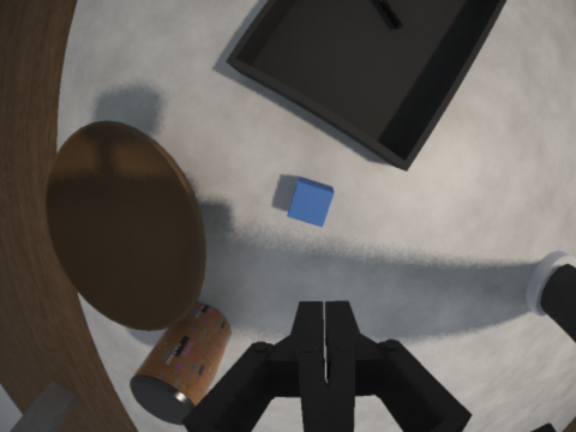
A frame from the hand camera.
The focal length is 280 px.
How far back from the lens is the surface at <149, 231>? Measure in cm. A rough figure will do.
It's 27 cm away.

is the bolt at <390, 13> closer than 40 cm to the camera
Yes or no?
Yes.

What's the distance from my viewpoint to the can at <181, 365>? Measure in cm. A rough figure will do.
The depth is 20 cm.

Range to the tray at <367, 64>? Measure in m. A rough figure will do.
0.20 m.

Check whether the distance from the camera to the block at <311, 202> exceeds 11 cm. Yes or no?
Yes.

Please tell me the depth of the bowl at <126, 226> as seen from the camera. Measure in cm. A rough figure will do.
It's about 27 cm away.

